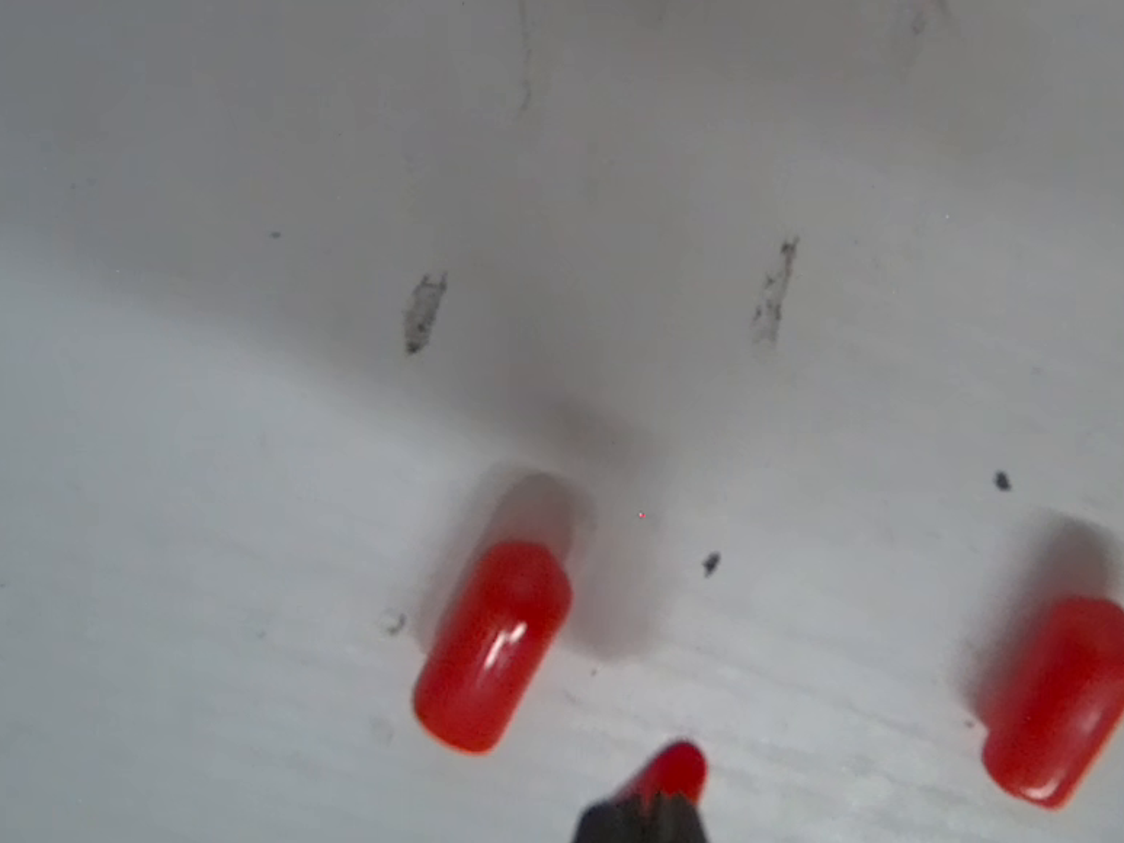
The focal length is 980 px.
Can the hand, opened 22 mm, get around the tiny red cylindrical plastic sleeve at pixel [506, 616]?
yep
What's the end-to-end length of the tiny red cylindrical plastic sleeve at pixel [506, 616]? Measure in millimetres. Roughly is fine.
approx. 25 mm
